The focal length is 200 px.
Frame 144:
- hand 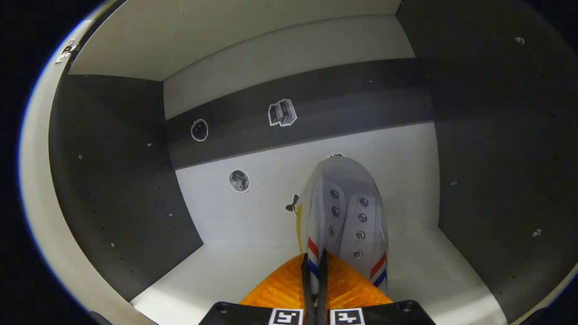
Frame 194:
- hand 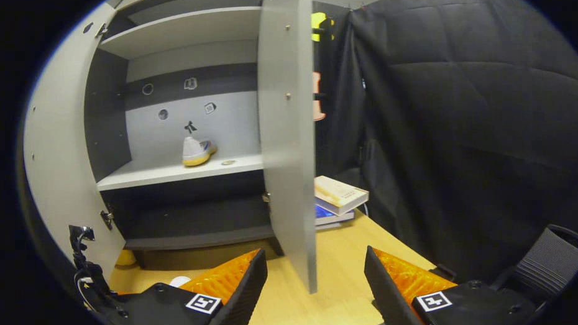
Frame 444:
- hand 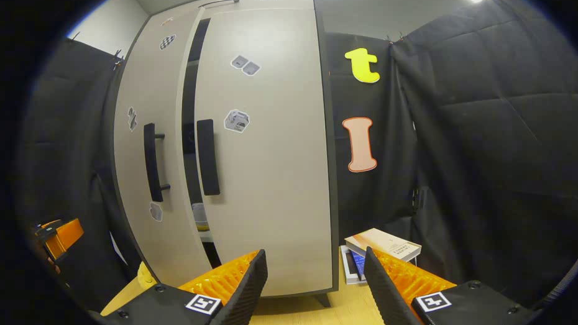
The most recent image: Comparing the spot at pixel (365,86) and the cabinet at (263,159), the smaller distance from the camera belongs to the cabinet at (263,159).
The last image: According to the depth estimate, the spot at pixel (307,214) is 14.0 inches from the camera.
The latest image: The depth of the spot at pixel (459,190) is 23.5 inches.
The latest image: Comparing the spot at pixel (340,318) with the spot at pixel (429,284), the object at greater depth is the spot at pixel (340,318).
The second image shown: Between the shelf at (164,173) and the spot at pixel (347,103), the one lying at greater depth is the spot at pixel (347,103).
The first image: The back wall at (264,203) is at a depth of 13.1 inches.
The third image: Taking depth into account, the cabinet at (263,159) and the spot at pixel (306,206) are 5.0 inches apart.
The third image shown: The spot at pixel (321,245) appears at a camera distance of 14.5 inches.
